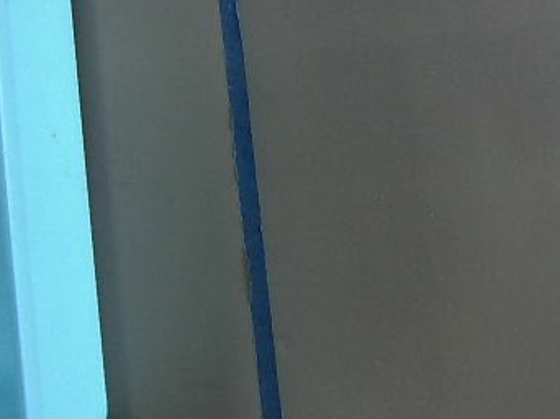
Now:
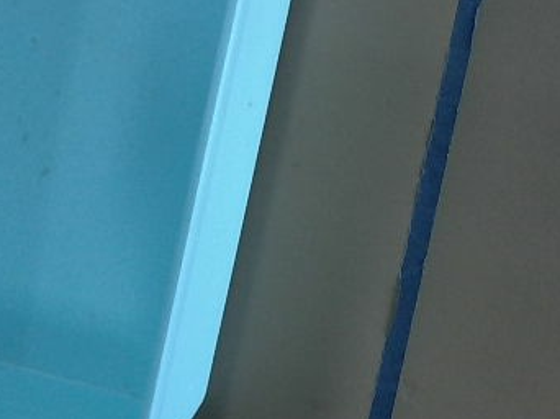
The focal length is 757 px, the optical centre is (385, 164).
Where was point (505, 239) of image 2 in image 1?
[322, 187]
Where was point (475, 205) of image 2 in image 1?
[288, 166]
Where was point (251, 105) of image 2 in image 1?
[55, 137]
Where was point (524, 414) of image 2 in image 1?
[387, 328]
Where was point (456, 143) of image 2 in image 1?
[255, 120]
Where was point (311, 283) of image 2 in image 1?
[171, 280]
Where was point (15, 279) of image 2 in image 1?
out of view
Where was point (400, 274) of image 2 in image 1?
[244, 246]
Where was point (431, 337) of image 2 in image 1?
[288, 291]
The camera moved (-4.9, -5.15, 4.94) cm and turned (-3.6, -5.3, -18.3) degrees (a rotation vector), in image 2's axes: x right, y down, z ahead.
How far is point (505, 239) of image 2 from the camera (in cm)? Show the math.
Same point in image 1: (322, 187)
Lens distortion: small
Corrected for the turn = (322, 187) rotated by (3.6, 5.3, 18.3) degrees = (395, 130)
Parallax in x = 395 - 505 = -110 px
Pixels from centre = 395 - 385 = 10 px
Depth = (focal length * move right - pixels from centre * move ahead) / parallax = (757 * (-4.9) - 10 * 4.94) / (-110) = (-3709.3 - 49.4) / (-110) = -3758.7 / (-110) = 34.2 cm
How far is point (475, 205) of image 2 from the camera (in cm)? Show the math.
Same point in image 1: (288, 166)
Lens distortion: small
Corrected for the turn = (288, 166) rotated by (3.6, 5.3, 18.3) degrees = (369, 100)
Parallax in x = 369 - 475 = -106 px
Pixels from centre = 369 - 385 = -16 px
Depth = (focal length * move right - pixels from centre * move ahead) / parallax = (757 * (-4.9) - (-16) * 4.94) / (-106) = (-3709.3 - (-79.04)) / (-106) = -3630.26 / (-106) = 34.2 cm
